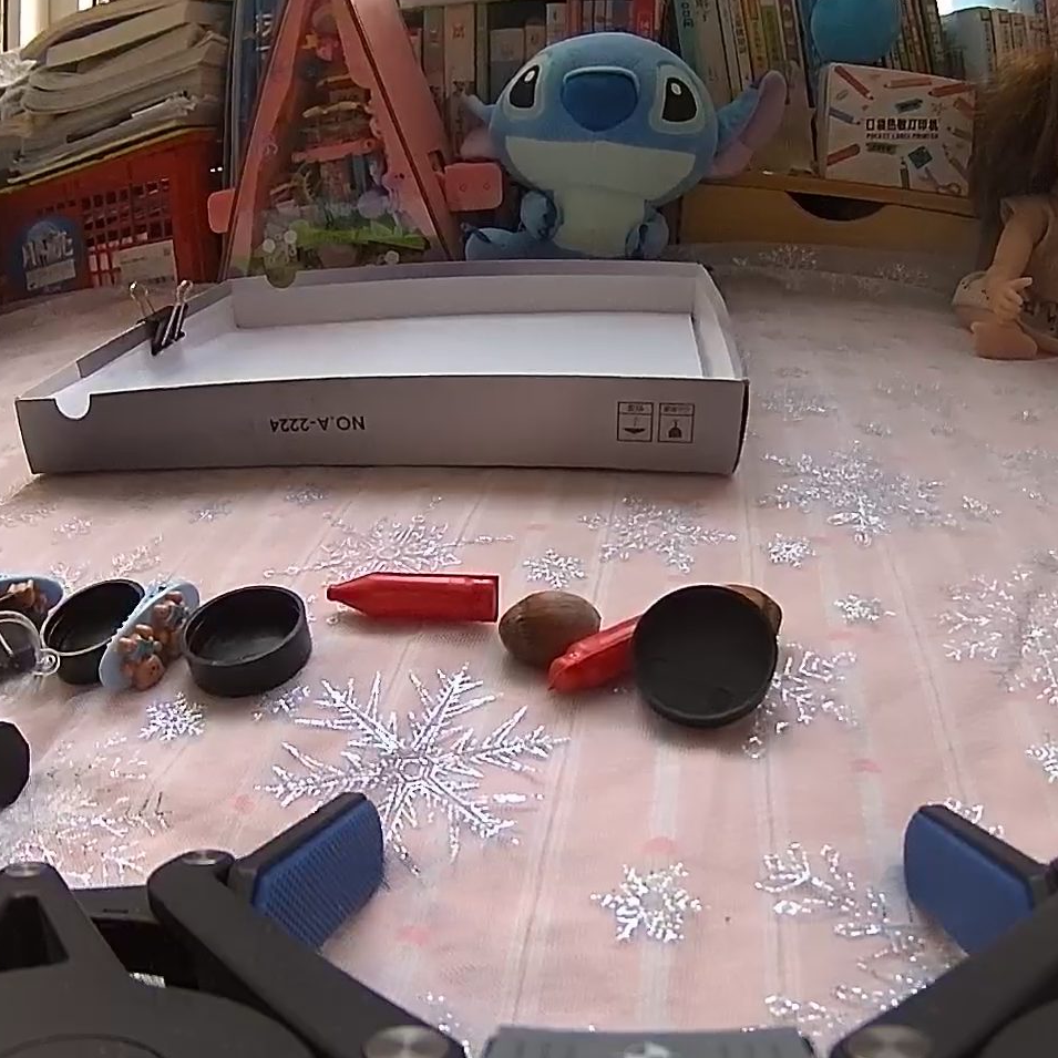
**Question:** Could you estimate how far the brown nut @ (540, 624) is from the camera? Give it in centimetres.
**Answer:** The camera is 19.4 centimetres from the brown nut @ (540, 624).

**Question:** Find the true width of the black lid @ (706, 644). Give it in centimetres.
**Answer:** 3.2 centimetres wide.

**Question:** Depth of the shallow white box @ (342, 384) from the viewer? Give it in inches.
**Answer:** Around 10.3 inches.

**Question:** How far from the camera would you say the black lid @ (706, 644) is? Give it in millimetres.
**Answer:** Estimated at 187 millimetres.

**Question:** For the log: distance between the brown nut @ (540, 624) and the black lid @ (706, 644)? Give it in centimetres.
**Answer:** Close to 4.0 centimetres.

